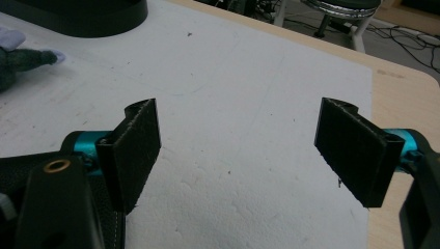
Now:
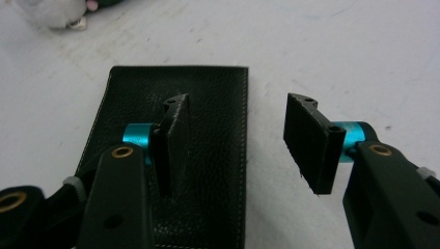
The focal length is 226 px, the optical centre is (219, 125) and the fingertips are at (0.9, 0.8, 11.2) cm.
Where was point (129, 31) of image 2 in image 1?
[12, 120]
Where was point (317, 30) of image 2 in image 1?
[182, 105]
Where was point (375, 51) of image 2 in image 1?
[221, 117]
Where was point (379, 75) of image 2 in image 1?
[224, 134]
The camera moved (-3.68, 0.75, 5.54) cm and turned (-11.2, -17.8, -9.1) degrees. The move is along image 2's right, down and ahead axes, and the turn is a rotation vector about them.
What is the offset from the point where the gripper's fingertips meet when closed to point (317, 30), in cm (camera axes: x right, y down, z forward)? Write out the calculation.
Same point in image 1: (182, 105)
Lens distortion: small
With the camera's turn undone = (182, 105) rotated by (11.2, 17.8, 9.1) degrees = (260, 59)
Disparity in x = 260 - 317 = -57 px
Pixels from centre = 260 - 219 = 41 px
Depth = (focal length × move right - pixels from centre × move ahead) / disparity = (226 × (-3.68) - 41 × 5.54) / (-57) = (-831.68 - 227.14) / (-57) = -1058.82 / (-57) = 18.6 cm
Right of the camera = (x - centre x) × depth / focal length = (317 - 219) × 18.6 / 226 = 8.1 cm
Down from the camera = (y - centre y) × depth / focal length = (30 - 125) × 18.6 / 226 = -7.8 cm
Offset = (right, down, depth) - fingertips = (8.1, -7.8, 18.6) - (0.9, 0.8, 11.2) = (7.2, -8.6, 7.4) cm
Between the fingers? no
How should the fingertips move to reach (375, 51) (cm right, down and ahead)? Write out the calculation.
Same point in image 1: (221, 117)
Lens distortion: small
With the camera's turn undone = (221, 117) rotated by (11.2, 17.8, 9.1) degrees = (300, 76)
Disparity in x = 300 - 375 = -75 px
Pixels from centre = 300 - 219 = 81 px
Depth = (focal length × move right - pixels from centre × move ahead) / disparity = (226 × (-3.68) - 81 × 5.54) / (-75) = (-831.68 - 448.74) / (-75) = -1280.42 / (-75) = 17.1 cm
Right of the camera ≈ 12.0 cm
Down from the camera ≈ -5.7 cm
Offset = (right, down, depth) - fingertips = (12.0, -5.7, 17.1) - (0.9, 0.8, 11.2) = (11.1, -6.5, 5.9) cm
Between the fingers? no
